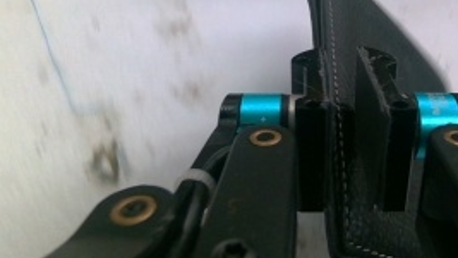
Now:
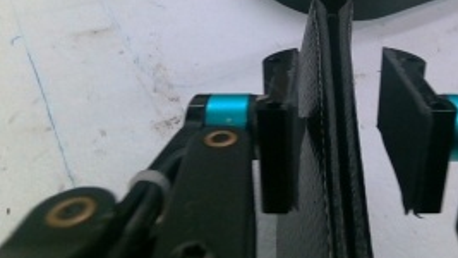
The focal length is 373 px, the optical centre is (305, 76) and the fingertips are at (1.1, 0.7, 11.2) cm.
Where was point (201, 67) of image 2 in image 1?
out of view
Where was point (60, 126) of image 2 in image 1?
[43, 8]
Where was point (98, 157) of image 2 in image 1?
[90, 50]
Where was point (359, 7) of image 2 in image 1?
out of view
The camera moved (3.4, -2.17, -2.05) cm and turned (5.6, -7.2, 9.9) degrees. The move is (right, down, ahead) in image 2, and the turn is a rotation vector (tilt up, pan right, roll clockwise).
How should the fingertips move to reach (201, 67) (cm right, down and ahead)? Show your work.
In image 1: out of view, so can't triangulate
Estimated depth ≈ 24.0 cm
Right of the camera = (x − centre x) × depth / focal length = (201 − 305) × 24.0 / 373 = -6.7 cm
Down from the camera = (y − centre y) × depth / focal length = (67 − 76) × 24.0 / 373 = -0.6 cm
From the fingertips = (right, down, depth) − fingertips = (-6.7, -0.6, 24.0) − (1.1, 0.7, 11.2) = (-7.8, -1.3, 12.8) cm
Between the fingers? no
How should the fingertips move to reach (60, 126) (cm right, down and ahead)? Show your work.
In image 1: (43, 8)
Lens distortion: small
With the camera's turn undone = (43, 8) rotated by (-5.6, 7.2, -9.9) degrees = (105, 87)
Shift in x = 105 − 60 = 45 px
Pixels from centre = 105 − 305 = -200 px
Depth = (focal length × move right − pixels from centre × move ahead) / shift = (373 × 3.4 − (-200) × (-2.05)) / 45 = (1268.2 − 410) / 45 = 858.2 / 45 = 19.1 cm
Right of the camera ≈ -12.7 cm
Down from the camera ≈ 2.6 cm
From the fingertips = (right, down, depth) − fingertips = (-12.7, 2.6, 19.1) − (1.1, 0.7, 11.2) = (-13.8, 1.9, 7.9) cm
Between the fingers? no
